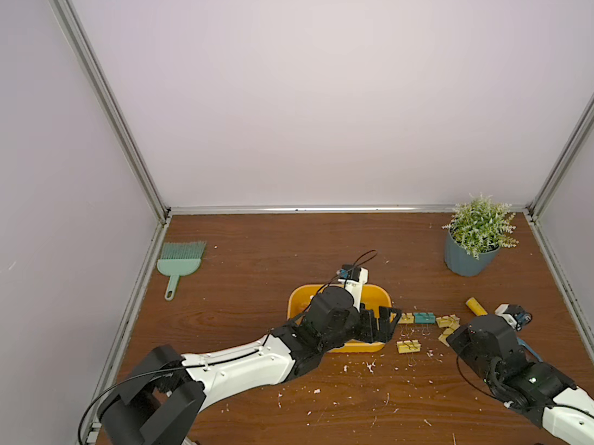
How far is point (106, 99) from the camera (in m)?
0.96
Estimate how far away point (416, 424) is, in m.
0.83
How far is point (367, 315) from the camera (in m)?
0.74
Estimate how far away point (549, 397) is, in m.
0.55
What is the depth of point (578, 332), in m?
0.98
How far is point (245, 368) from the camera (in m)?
0.54
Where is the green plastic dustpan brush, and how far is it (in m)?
(177, 260), 1.122 m
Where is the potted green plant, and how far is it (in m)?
(480, 225), 0.961 m
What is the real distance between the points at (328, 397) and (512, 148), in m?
0.83
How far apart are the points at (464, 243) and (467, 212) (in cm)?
8.0
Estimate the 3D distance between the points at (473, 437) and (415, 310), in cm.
30.9
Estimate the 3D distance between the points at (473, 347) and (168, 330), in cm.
72.6
